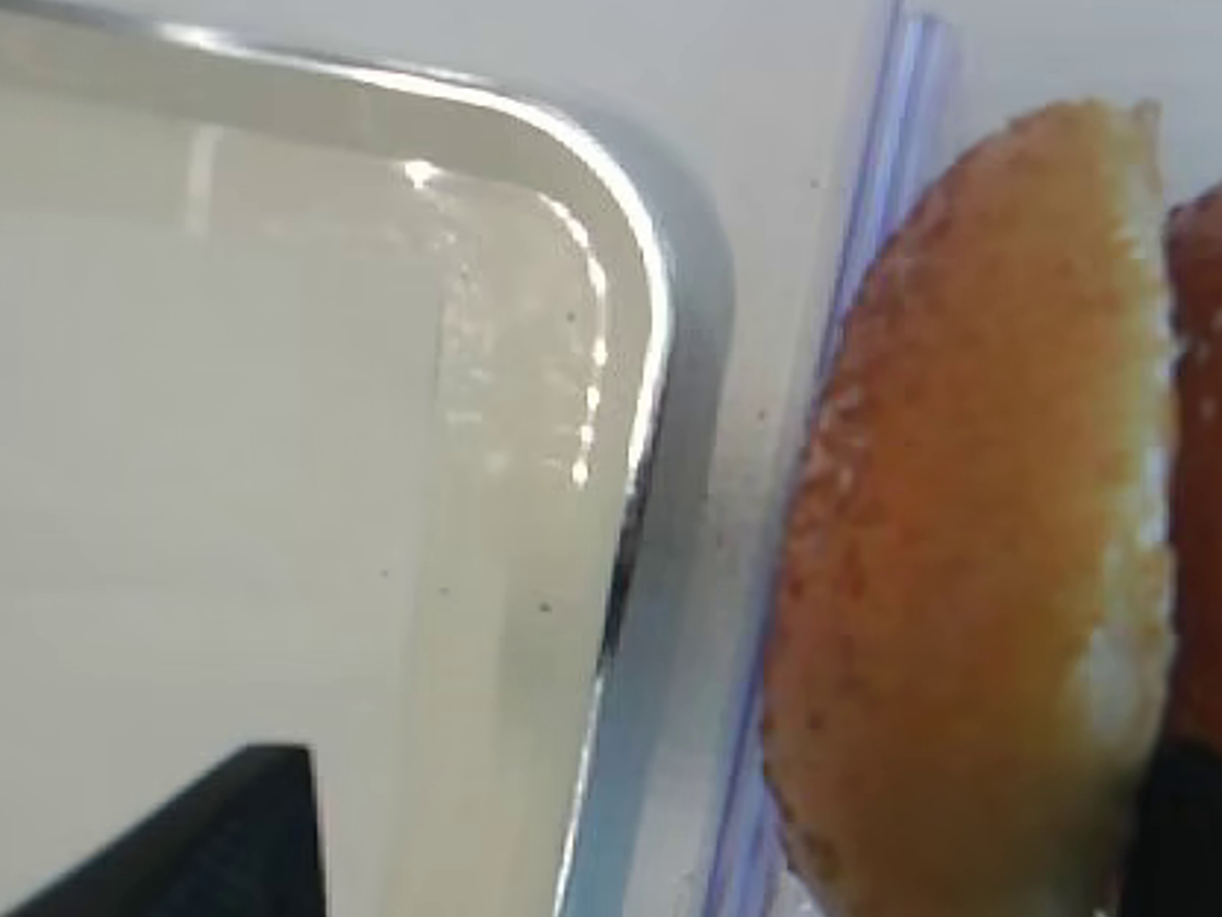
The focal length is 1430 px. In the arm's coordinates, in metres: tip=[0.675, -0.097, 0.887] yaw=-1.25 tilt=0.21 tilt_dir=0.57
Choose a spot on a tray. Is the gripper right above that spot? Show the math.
Tray: pixel (224, 368)
Where the gripper would land: (749, 597)
Gap right in the picture ≈ -0.078 m
Gap up in the picture ≈ 0.033 m
Picture right, in the arm's axes = (cos(yaw), sin(yaw)) = (cos(-1.25), sin(-1.25)) = (0.315, -0.949)
Picture up, in the arm's axes = (-sin(yaw), cos(yaw)) = (0.949, 0.315)
Move = gap right × picture right + gap up × picture up = -0.078 × (0.315, -0.949) + 0.033 × (0.949, 0.315) = (0.007, 0.084) m
Target = tip + move = (0.675, -0.097) + (0.007, 0.084) = (0.682, -0.013) m
Distance to move = √(0.007² + 0.084²) = 0.084 m
Lined up (within 0.02 m)? 0.084 ≥ 0.02, so no
